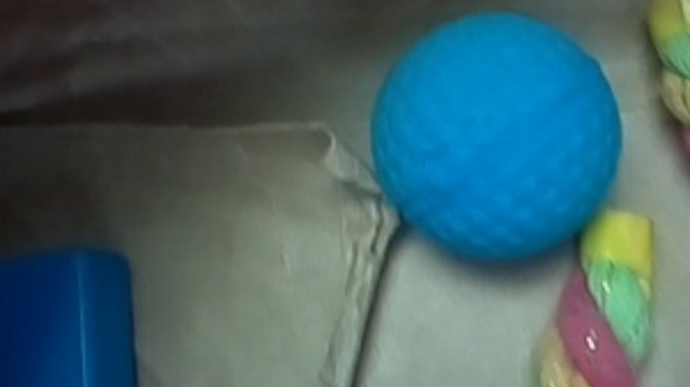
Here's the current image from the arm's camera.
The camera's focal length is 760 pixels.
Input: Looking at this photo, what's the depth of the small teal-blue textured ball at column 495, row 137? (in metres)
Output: The range from the camera to the small teal-blue textured ball at column 495, row 137 is 0.110 m.
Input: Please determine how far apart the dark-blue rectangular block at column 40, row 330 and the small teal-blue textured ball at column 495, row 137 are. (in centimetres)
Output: The Euclidean distance from the dark-blue rectangular block at column 40, row 330 to the small teal-blue textured ball at column 495, row 137 measures 8.6 cm.
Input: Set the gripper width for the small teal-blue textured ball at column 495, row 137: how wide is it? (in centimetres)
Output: To fit around the small teal-blue textured ball at column 495, row 137, the fingers should spread 3.8 cm.
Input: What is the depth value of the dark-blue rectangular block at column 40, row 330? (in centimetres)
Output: The estimated depth of the dark-blue rectangular block at column 40, row 330 from the camera is 12.9 cm.
